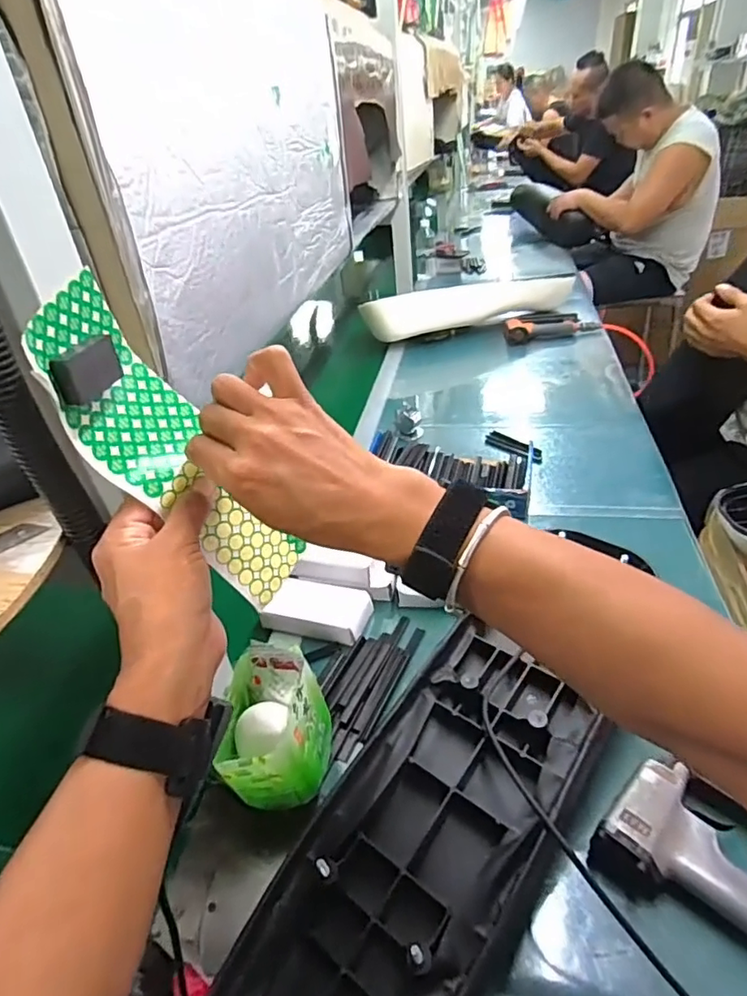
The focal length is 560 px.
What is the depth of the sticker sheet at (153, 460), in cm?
34.2
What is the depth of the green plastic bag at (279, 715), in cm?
48.9
